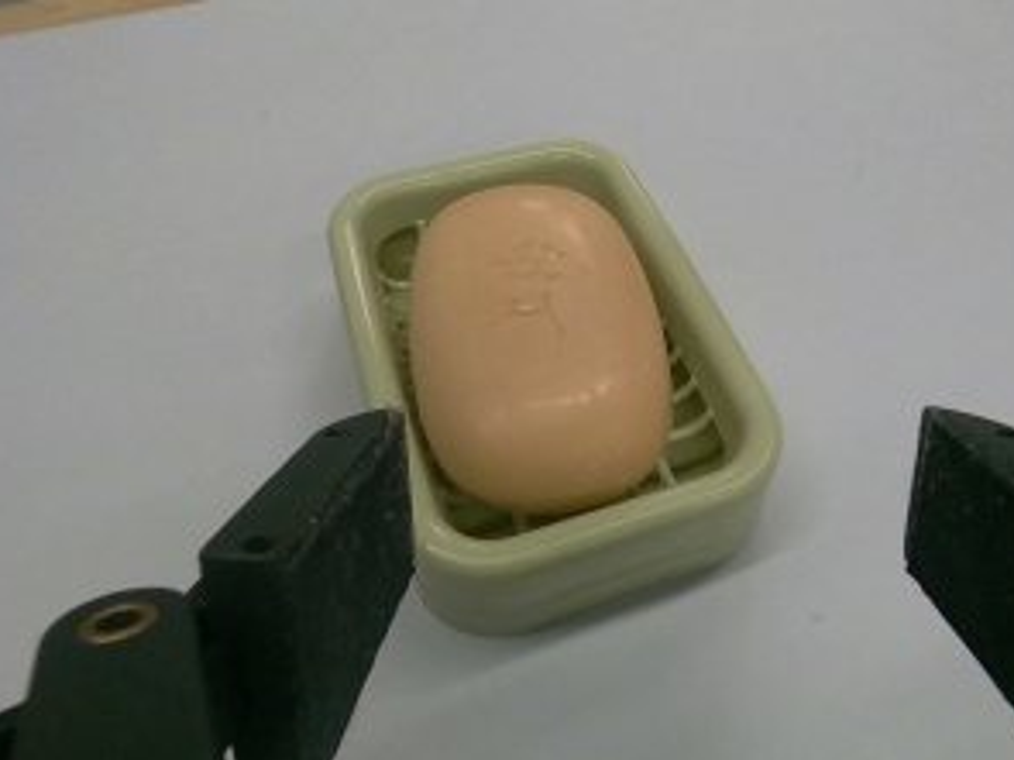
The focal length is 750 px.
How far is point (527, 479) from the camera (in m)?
0.15
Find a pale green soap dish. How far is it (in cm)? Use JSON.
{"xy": [513, 572], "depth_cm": 14.3}
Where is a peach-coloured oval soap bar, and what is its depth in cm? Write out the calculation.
Position in the image: (537, 349)
Edge pixels: (410, 349), (665, 349)
Apparent size = 665 - 410 = 255 px
Real size ≈ 5.6 cm
Distance from the camera = focal length · real size / apparent size = 750 · 5.6 / 255 = 16.5 cm
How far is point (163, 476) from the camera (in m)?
0.19
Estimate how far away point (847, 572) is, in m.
0.17
